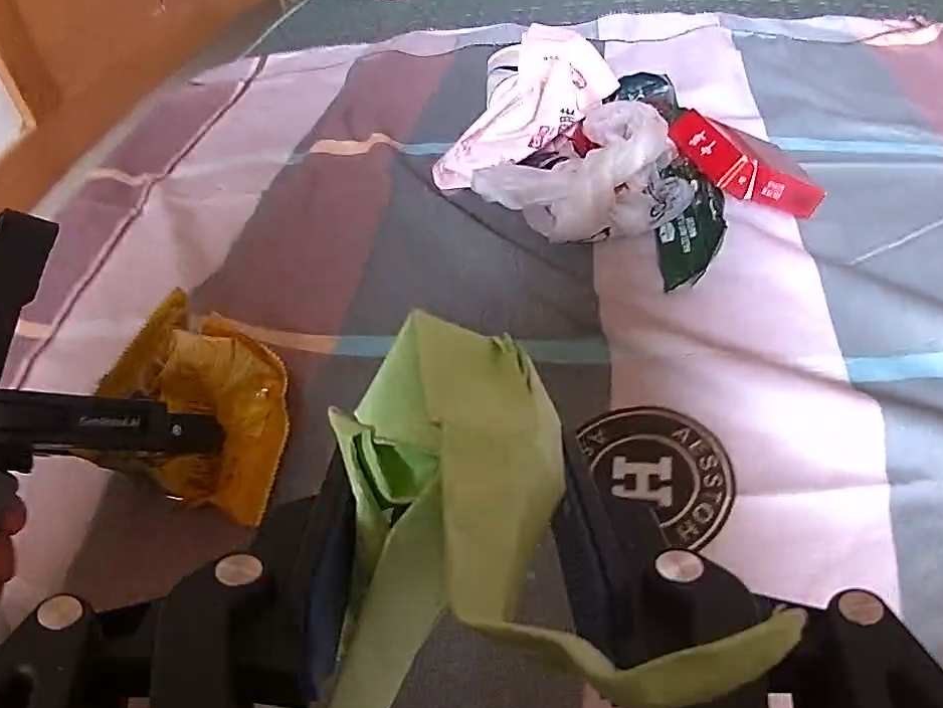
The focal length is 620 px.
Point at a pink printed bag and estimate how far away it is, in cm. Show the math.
Pixel: (532, 107)
Endpoints: (432, 170), (594, 47)
Span in pixels = sqrt((594 - 432)^2 + (170 - 47)^2) = 203 px
Actual span ≈ 14.3 cm
Distance from the camera = focal length * actual span / span in pixels = 620 * 14.3 / 203 = 43.7 cm
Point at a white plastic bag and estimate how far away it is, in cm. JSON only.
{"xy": [582, 177], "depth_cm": 33.9}
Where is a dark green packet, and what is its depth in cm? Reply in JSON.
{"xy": [688, 237], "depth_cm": 34.2}
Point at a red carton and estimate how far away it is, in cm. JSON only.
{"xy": [743, 162], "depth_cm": 30.9}
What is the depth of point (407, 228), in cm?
41.9
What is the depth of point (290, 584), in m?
0.08
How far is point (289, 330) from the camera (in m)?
0.38
